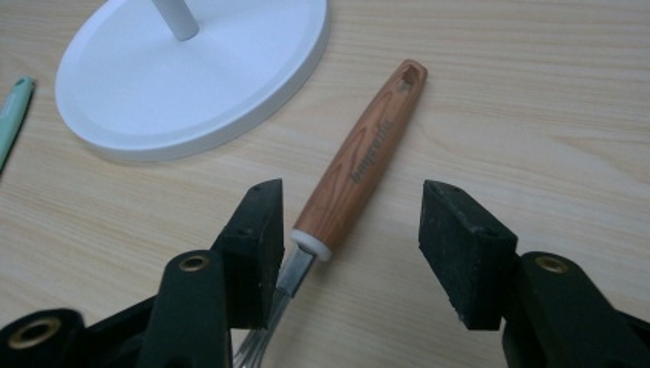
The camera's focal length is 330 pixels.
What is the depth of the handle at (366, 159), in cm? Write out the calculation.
True size ≈ 2.3 cm
Endpoints: (341, 144), (383, 169)
Size in the image = √((383 - 341)² + (169 - 144)²) = 49 px
Distance from the camera = focal length · true size / size in the image = 330 · 2.3 / 49 = 15.5 cm
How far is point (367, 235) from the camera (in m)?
0.16
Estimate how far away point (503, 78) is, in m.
0.18
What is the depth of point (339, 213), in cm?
14.6
